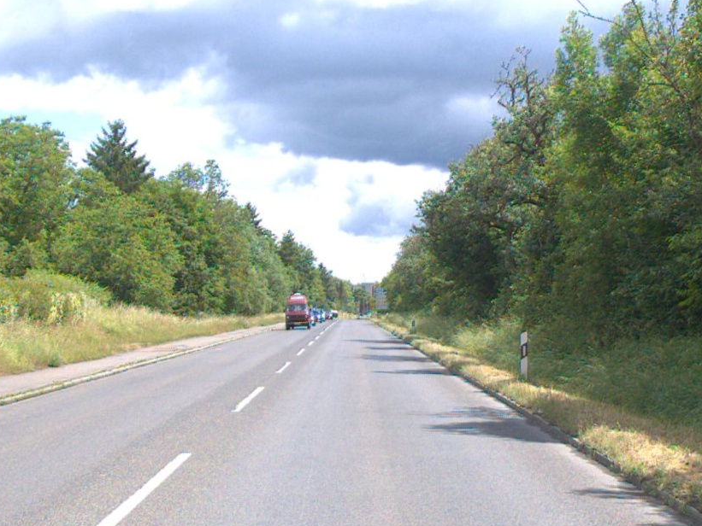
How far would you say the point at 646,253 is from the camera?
31.7 m

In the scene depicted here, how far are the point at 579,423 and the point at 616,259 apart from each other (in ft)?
56.7

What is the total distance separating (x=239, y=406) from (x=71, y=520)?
1163 cm

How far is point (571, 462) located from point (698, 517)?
3.91m

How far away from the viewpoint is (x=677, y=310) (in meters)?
29.7

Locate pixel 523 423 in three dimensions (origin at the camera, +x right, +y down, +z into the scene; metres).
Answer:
(2.39, 2.12, 18.93)

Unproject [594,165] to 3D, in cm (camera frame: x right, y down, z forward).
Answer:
(607, -232, 3429)

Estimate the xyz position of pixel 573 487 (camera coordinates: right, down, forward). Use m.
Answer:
(1.95, 1.88, 12.05)

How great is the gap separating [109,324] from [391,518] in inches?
2352

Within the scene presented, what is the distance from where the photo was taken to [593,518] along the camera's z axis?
33.5ft

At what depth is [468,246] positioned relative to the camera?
62.3 meters

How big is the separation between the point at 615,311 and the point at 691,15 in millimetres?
13809

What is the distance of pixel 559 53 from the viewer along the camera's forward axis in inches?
1354

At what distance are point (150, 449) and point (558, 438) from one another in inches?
199

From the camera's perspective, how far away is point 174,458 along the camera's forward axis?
46.5 feet

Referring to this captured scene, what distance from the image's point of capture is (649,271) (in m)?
30.9

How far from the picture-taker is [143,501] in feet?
35.7

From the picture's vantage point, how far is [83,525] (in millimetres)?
9680
